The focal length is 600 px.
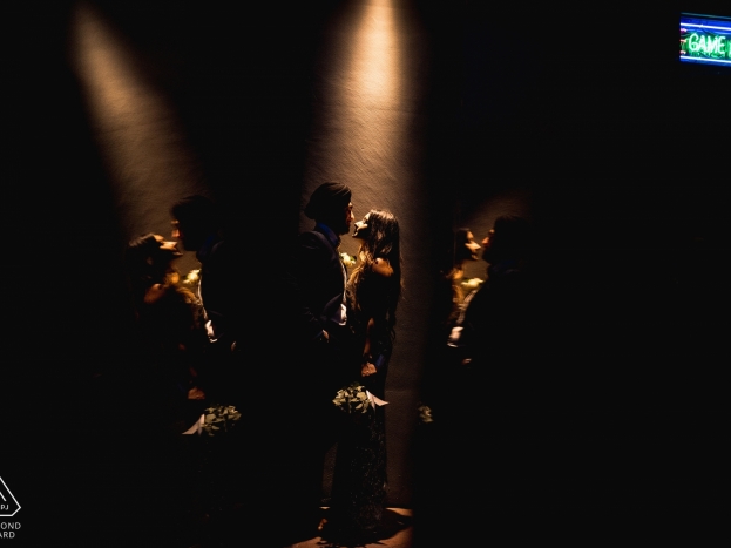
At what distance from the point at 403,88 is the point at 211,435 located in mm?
2923

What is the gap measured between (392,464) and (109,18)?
3.98 meters

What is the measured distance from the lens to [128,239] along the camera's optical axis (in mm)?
4295

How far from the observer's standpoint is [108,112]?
4.27 meters

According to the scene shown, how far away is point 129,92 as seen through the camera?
14.0 feet

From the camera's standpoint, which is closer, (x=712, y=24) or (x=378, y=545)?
(x=378, y=545)

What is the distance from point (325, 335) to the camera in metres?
4.09

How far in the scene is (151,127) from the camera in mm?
4280

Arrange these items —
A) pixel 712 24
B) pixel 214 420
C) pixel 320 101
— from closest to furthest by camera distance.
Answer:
1. pixel 214 420
2. pixel 320 101
3. pixel 712 24

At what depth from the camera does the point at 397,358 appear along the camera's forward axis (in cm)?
484

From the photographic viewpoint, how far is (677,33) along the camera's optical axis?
560cm

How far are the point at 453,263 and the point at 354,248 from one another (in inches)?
30.7

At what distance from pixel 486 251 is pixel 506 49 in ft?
5.58

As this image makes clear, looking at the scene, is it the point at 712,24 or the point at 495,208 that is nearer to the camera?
the point at 495,208

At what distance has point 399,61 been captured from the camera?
15.4 feet

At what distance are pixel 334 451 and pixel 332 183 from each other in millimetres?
2065

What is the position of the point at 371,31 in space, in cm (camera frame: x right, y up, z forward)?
(5, 189, 464)

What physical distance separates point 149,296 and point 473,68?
3.06 m

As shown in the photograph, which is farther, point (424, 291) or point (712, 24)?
point (712, 24)

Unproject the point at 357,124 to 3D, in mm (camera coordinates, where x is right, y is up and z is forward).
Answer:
(-62, 1150, 4619)

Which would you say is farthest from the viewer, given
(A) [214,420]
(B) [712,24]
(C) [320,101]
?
(B) [712,24]

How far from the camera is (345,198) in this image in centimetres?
421

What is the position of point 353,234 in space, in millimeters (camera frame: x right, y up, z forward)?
(-87, 302, 4526)
